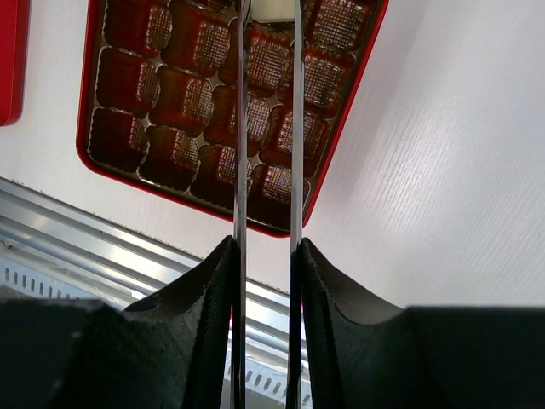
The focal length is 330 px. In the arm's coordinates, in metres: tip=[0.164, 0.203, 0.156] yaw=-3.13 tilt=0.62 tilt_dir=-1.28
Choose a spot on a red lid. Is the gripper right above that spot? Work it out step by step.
Red lid: pixel (14, 14)
Spot straight below the gripper: (303, 179)
Error right in the picture ≈ -0.247 m
Error up in the picture ≈ 0.134 m
Picture right, in the arm's axes = (cos(yaw), sin(yaw)) = (cos(-3.13), sin(-3.13)) = (-1.000, -0.012)
Picture up, in the arm's axes = (-sin(yaw), cos(yaw)) = (0.012, -1.000)
Move = error right * picture right + error up * picture up = -0.247 * (-1.000, -0.012) + 0.134 * (0.012, -1.000) = (0.249, -0.131) m
Target = tip + move = (0.164, 0.203) + (0.249, -0.131) = (0.413, 0.072) m
Length of the move = sqrt(0.249^2 + (-0.131)^2) = 0.281 m
Lined up (within 0.02 m)? 0.281 >= 0.02, so no
